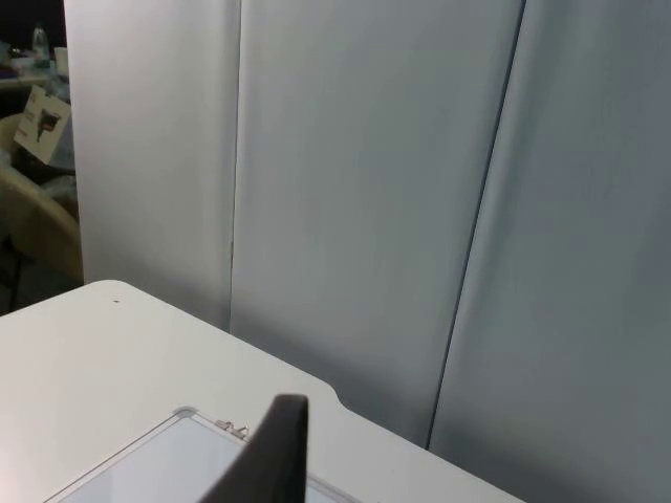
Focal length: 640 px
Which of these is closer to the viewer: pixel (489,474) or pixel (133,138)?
pixel (489,474)
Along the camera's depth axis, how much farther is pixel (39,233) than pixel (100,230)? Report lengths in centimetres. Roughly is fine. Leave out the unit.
76
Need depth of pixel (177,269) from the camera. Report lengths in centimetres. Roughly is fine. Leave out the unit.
114
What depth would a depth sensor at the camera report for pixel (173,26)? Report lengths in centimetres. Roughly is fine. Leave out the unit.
95
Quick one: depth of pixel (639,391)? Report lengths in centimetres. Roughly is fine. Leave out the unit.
70
